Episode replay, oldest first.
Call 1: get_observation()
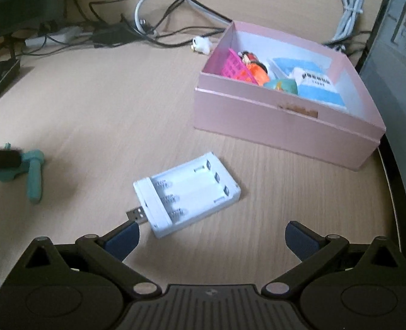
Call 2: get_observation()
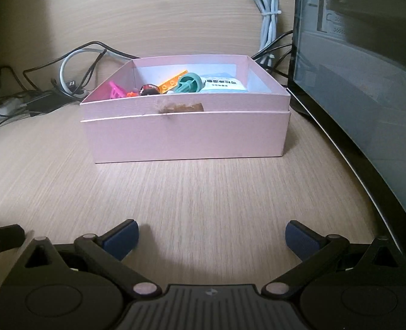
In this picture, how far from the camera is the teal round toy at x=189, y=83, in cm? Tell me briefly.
The depth is 26.5 cm.
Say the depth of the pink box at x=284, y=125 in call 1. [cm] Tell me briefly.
That's 20.4 cm.
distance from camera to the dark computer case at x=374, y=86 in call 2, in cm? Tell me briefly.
The dark computer case at x=374, y=86 in call 2 sits about 14.2 cm away.
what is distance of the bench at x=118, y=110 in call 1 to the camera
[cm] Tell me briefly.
Close to 25.1 cm.
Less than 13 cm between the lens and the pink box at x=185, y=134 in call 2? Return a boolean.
False
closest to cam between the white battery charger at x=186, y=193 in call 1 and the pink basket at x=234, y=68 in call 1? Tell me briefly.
The white battery charger is nearer.
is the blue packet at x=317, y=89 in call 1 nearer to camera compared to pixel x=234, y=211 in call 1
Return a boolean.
False
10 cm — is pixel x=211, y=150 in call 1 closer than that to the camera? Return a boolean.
False
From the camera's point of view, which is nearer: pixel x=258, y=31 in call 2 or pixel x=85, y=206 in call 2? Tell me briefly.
Pretty sure it's pixel x=85, y=206 in call 2.
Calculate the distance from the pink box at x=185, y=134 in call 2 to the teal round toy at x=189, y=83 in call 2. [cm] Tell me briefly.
I'd say 9.6 cm.
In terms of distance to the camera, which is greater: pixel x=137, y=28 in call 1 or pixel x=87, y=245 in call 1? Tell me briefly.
pixel x=137, y=28 in call 1
